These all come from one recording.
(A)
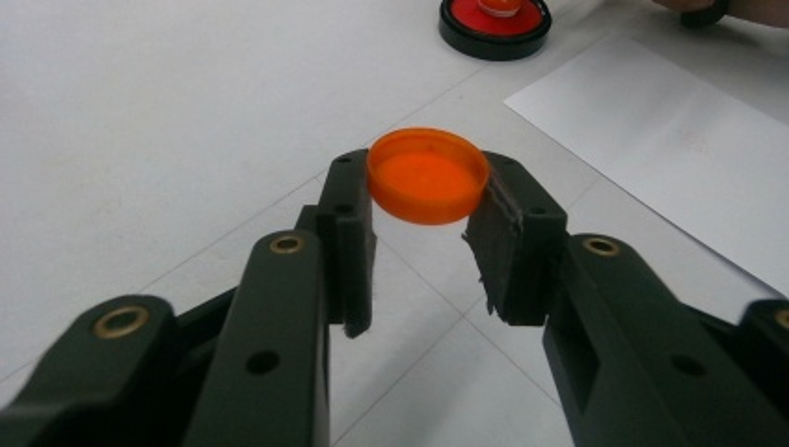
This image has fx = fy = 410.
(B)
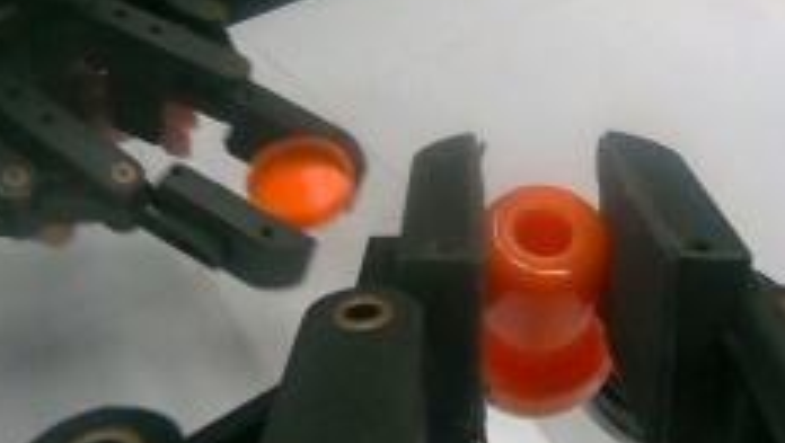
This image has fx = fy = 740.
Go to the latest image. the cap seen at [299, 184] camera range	0.19 meters
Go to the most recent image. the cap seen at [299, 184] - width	0.03 meters
